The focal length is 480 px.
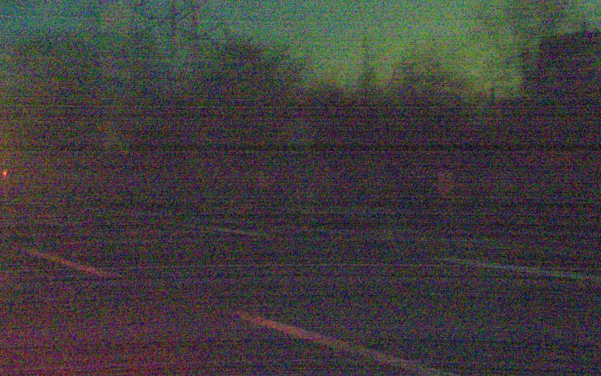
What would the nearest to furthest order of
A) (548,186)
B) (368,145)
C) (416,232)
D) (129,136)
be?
(548,186)
(416,232)
(368,145)
(129,136)

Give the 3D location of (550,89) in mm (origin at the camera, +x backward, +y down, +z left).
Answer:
(-18909, -3922, -10378)

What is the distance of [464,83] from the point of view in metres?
20.4

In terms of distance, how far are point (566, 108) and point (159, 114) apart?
1306 inches

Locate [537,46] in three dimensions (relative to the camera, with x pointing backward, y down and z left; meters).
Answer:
(-21.41, -6.45, -11.20)

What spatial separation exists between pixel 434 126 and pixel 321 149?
18.9 feet

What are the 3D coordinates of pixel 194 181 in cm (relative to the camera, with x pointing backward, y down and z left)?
(-2677, -36, 572)

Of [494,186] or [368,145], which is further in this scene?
[368,145]

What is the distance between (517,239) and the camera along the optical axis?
1881cm

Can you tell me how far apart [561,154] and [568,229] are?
276cm

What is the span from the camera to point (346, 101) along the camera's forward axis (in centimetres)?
2351

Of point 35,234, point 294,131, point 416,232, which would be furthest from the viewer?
point 294,131

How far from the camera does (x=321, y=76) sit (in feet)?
80.2

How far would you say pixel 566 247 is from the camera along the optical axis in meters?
18.0

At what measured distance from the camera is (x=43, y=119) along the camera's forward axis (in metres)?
44.8

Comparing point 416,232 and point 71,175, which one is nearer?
point 416,232

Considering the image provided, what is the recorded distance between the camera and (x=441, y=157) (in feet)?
64.9

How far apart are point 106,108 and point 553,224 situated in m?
34.3

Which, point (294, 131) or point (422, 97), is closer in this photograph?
point (422, 97)

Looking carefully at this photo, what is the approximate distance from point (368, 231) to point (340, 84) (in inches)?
302

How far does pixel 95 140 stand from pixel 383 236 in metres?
26.6

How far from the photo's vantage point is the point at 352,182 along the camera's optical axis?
2141 centimetres

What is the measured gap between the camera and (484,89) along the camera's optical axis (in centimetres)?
1906
